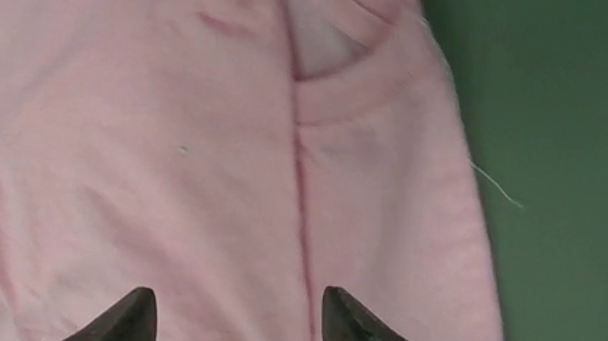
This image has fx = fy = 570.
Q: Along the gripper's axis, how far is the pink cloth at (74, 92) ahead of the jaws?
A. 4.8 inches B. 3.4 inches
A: A
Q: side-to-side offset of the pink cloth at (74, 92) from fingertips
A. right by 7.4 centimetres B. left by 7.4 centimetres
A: B
